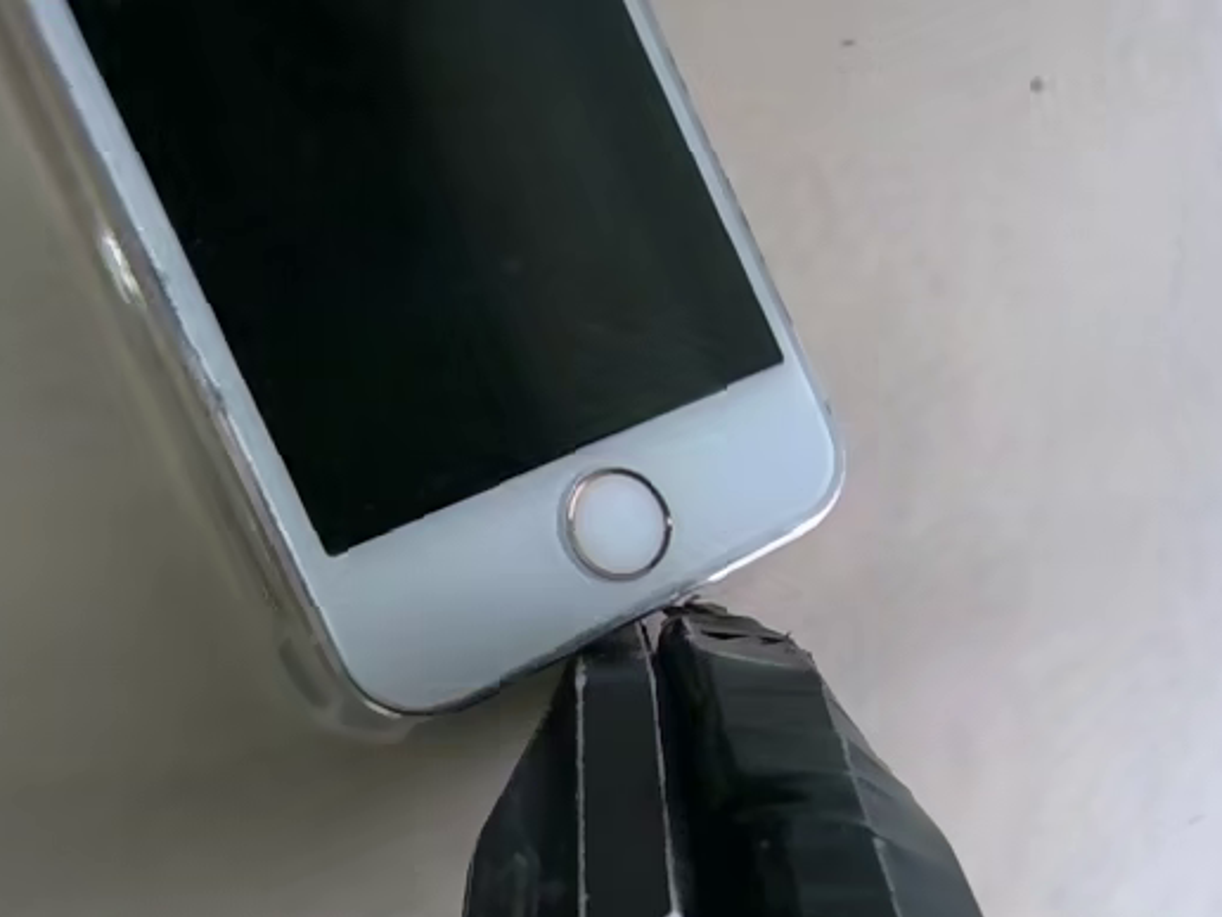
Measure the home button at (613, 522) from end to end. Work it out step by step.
Physical span ~ 1.1 cm
Edge pixels: (590, 475), (641, 577)
Apparent span = sqrt((641 - 590)**2 + (577 - 475)**2) = 114 px
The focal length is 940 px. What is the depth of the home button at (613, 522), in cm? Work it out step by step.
Distance from the camera = focal length * physical span / apparent span = 940 * 1.1 / 114 = 9.1 cm
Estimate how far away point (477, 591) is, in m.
0.085
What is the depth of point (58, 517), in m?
0.079
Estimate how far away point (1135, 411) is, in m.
0.142
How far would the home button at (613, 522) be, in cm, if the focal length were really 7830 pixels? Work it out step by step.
Distance from the camera = focal length * physical span / apparent span = 7830 * 1.1 / 114 = 75.6 cm
